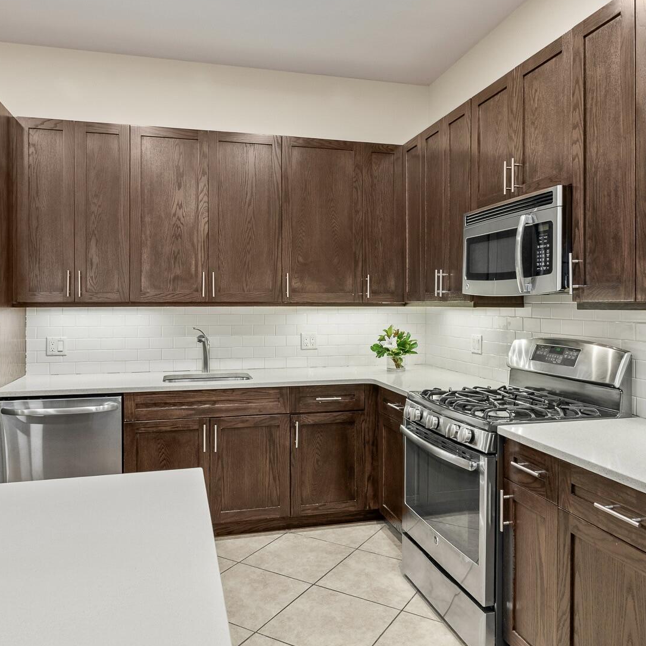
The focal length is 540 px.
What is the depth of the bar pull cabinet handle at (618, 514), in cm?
147.2
